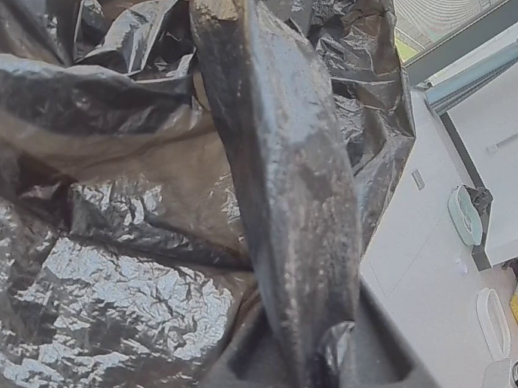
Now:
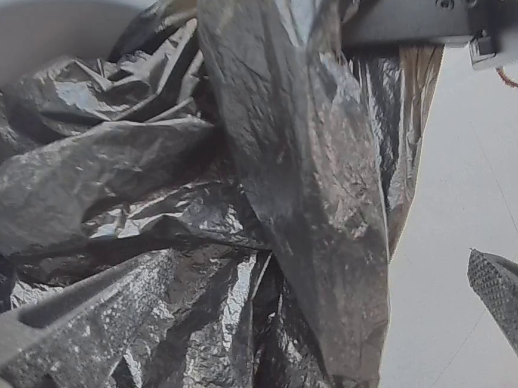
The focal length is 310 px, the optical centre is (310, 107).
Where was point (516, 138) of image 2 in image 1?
[389, 211]
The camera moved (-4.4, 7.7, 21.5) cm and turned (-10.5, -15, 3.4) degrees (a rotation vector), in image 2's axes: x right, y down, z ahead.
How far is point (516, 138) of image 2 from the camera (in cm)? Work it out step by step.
Same point in image 1: (389, 211)
Lens distortion: too large to triangulate
Depth by eye ≈ 95.1 cm
